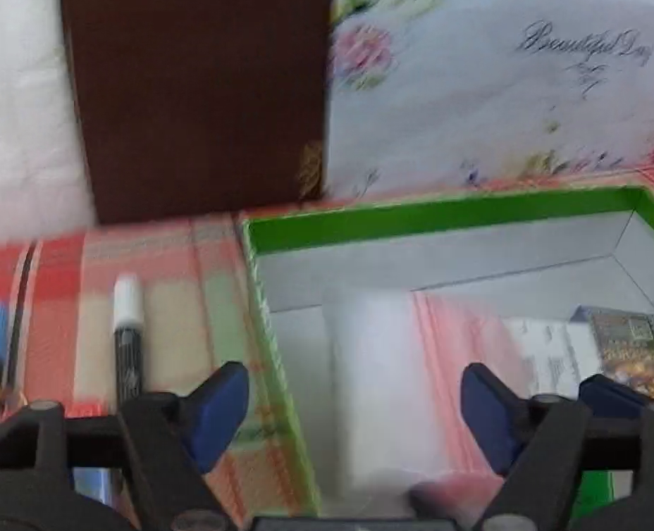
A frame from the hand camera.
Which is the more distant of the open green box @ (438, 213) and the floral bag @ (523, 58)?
Of the two, the open green box @ (438, 213) and the floral bag @ (523, 58), the farther is the floral bag.
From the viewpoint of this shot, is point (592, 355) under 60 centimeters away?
Yes.
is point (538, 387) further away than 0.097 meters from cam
Yes.
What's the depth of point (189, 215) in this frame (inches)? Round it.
The camera is separated from point (189, 215) by 15 inches.
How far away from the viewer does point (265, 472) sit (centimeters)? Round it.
The z-distance from the camera to point (265, 472) is 23 centimeters.
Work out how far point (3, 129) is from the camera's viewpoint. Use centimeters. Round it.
Relative to the camera, point (3, 129) sits at a depth of 30 centimeters.
